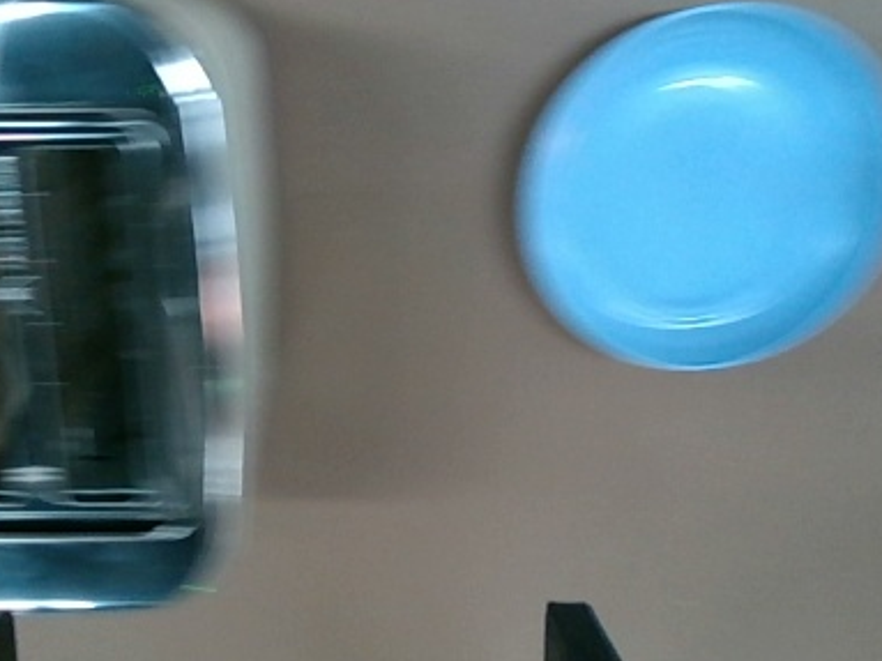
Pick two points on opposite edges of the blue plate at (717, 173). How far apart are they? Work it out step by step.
Physical size: about 19.9 cm
Edges: (716, 5), (716, 367)
Size in pixels = 367 - 5 = 362 px
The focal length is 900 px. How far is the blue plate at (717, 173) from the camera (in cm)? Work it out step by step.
Depth = focal length * physical size / size in pixels = 900 * 19.9 / 362 = 49.5 cm
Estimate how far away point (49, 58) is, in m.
0.292
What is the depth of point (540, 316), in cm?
51.8
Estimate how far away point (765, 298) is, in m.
0.504
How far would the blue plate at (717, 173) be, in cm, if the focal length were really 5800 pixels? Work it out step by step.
Depth = focal length * physical size / size in pixels = 5800 * 19.9 / 362 = 318.8 cm
